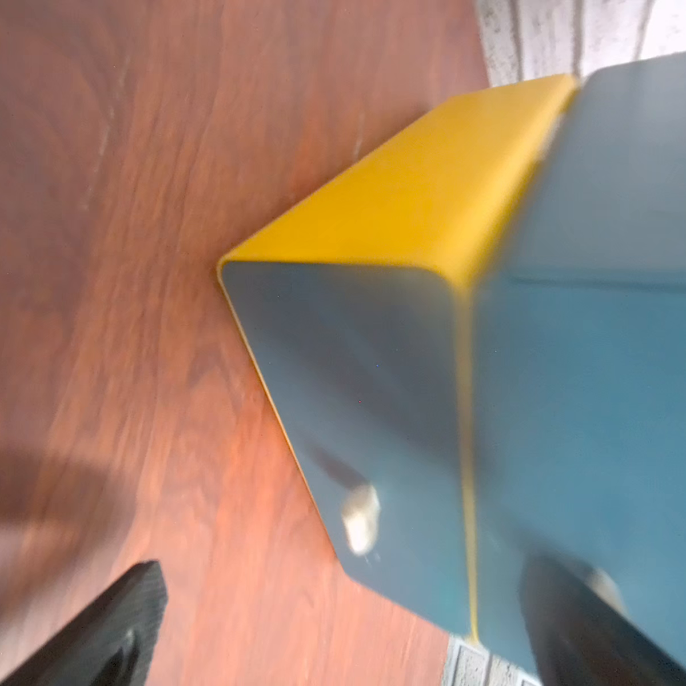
I need to point straight at the bottom drawer @ <358, 386>. How much left/right, how much up/down?
right 3 millimeters and up 31 millimeters
How much more forward travel do the fingers need to be level with the bottom drawer @ <358, 386>?
roughly 30 millimeters
